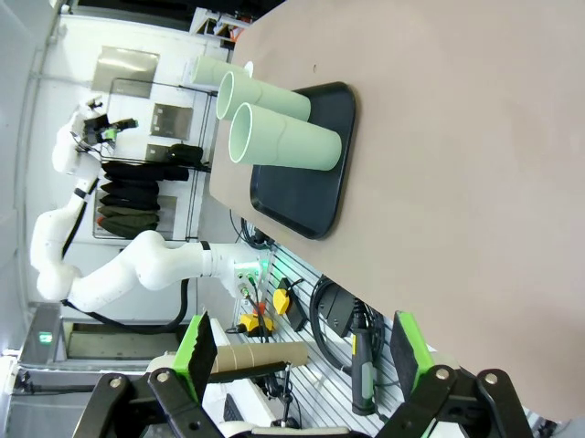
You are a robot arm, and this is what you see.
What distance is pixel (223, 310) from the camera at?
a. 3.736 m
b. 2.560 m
a
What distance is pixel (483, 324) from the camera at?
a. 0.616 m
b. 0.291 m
b
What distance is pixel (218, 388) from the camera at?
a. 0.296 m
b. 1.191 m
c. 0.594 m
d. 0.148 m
b
